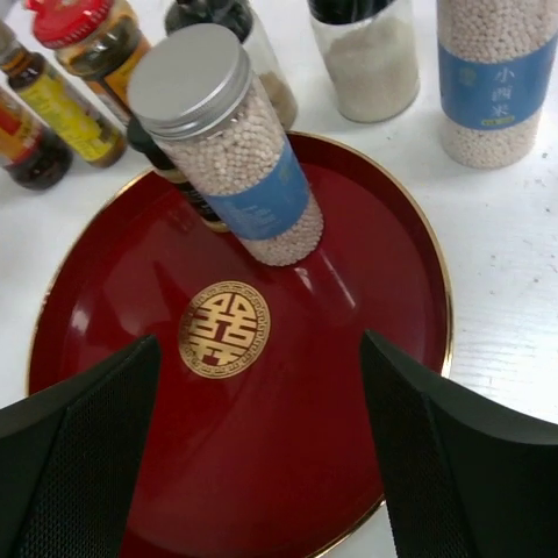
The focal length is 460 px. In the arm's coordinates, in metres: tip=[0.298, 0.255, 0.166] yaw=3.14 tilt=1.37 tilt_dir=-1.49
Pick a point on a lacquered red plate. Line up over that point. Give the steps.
Lacquered red plate: at (353, 280)
Going straight down, the gripper lands at: (355, 419)
Error right in the image ~ 0.009 m
Error up in the image ~ 0.087 m
Image right, in the arm's axes = (cos(yaw), sin(yaw)) = (cos(3.14), sin(3.14)) = (-1.000, 0.002)
Image up, in the arm's axes = (-sin(yaw), cos(yaw)) = (-0.002, -1.000)
Move = error right * image right + error up * image up = 0.009 * (-1.000, 0.002) + 0.087 * (-0.002, -1.000) = (-0.009, -0.087) m
New position = tip + move = (0.298, 0.255) + (-0.009, -0.087) = (0.289, 0.168) m
Distance to move = sqrt((-0.009)**2 + (-0.087)**2) = 0.087 m
Lined up before moving (within 0.02 m)? 0.087 >= 0.02, so no
